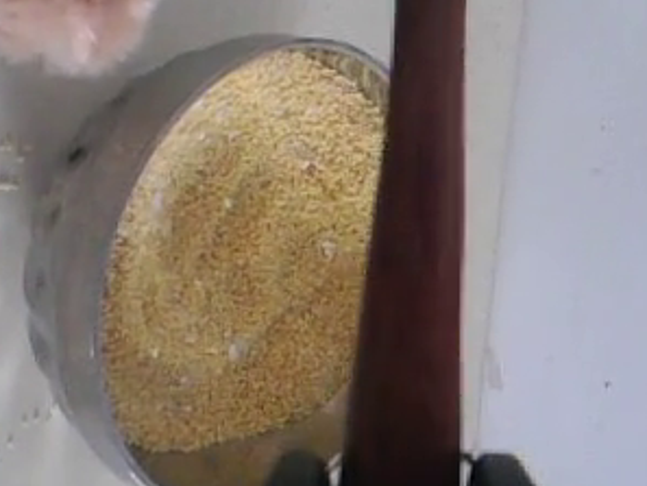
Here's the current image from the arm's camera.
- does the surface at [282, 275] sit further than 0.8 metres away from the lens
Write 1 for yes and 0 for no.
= 0
